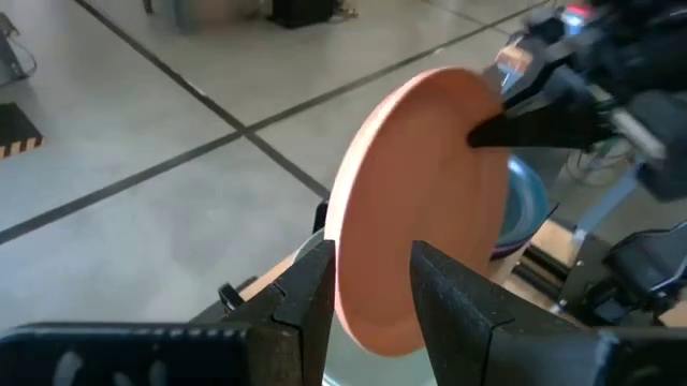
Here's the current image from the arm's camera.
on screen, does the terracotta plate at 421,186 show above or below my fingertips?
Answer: Above.
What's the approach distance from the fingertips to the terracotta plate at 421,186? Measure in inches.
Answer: About 5.4 inches.
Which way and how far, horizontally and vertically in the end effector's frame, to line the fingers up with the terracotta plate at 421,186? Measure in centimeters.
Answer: Right 4.2 centimeters and down 2.2 centimeters.
